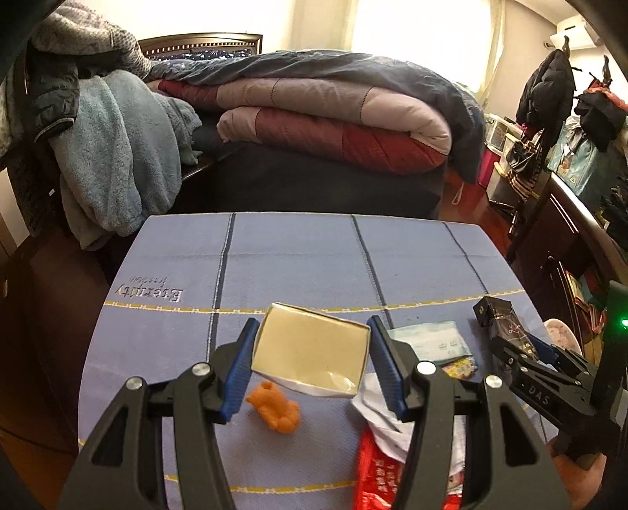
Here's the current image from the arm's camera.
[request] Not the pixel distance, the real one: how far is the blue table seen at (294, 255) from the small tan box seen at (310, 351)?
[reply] 17.7 cm
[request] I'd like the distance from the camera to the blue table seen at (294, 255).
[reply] 27.3 cm
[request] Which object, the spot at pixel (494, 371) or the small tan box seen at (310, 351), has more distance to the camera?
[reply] the spot at pixel (494, 371)
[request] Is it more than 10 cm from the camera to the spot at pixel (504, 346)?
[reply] yes
